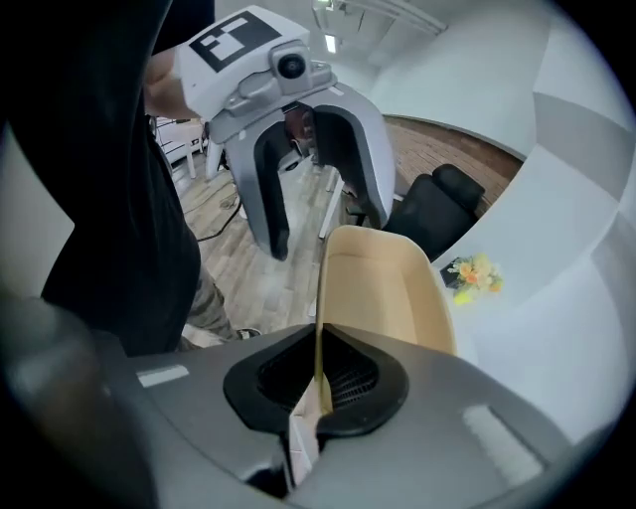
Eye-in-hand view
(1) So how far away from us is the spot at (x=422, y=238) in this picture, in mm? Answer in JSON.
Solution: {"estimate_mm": 847}
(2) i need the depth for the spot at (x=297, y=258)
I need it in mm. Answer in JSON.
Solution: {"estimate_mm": 1341}
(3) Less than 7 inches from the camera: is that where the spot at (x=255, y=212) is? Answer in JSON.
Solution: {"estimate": true}
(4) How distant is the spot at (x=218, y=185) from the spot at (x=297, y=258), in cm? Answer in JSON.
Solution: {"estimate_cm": 163}
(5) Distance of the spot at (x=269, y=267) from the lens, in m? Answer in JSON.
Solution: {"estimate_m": 1.22}
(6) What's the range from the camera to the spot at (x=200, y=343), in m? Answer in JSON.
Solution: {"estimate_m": 0.75}
